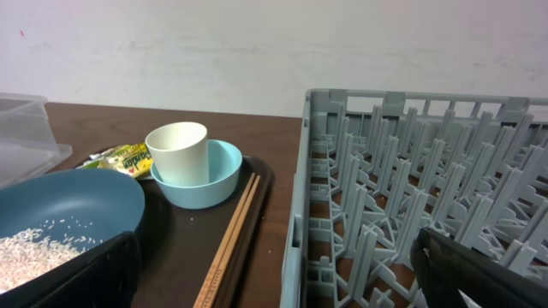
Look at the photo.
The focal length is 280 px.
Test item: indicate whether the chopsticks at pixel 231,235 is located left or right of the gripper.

left

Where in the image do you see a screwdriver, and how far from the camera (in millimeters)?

Not in frame.

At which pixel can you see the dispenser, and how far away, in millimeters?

No dispenser visible.

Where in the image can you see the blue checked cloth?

No blue checked cloth in this image.

